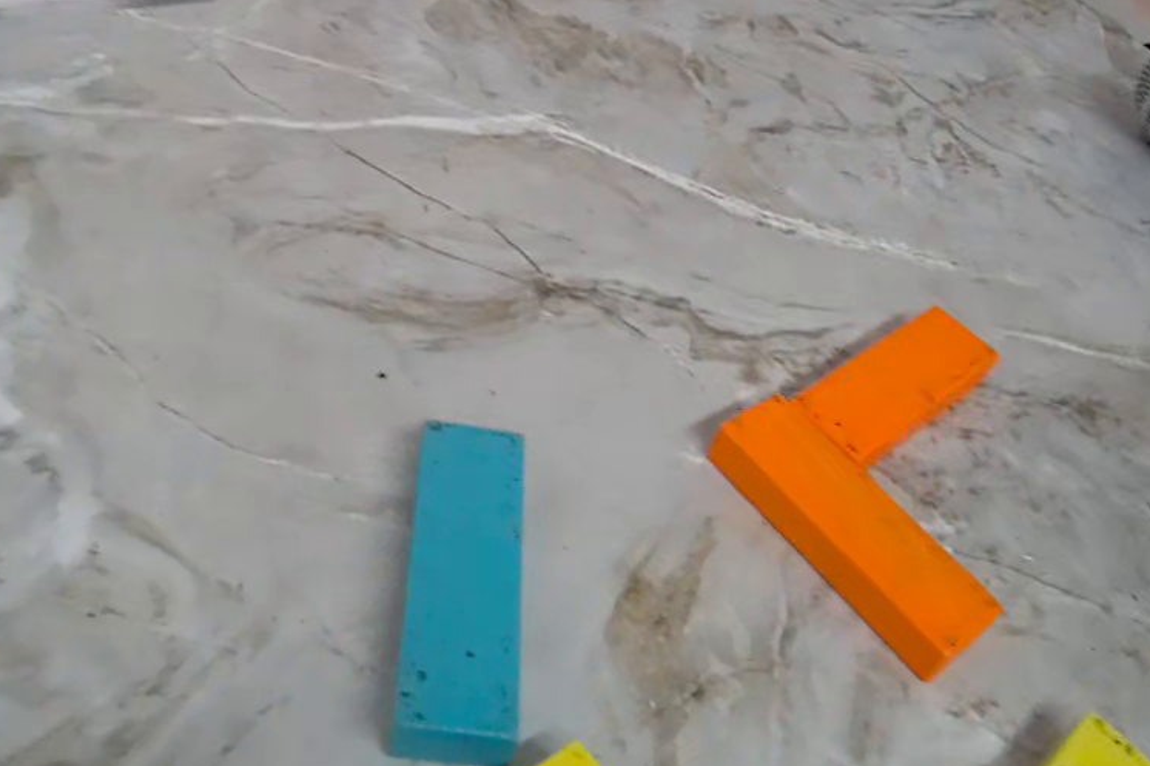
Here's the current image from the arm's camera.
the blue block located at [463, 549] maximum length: 0.088 m
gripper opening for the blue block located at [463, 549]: 0.029 m
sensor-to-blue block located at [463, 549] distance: 0.270 m
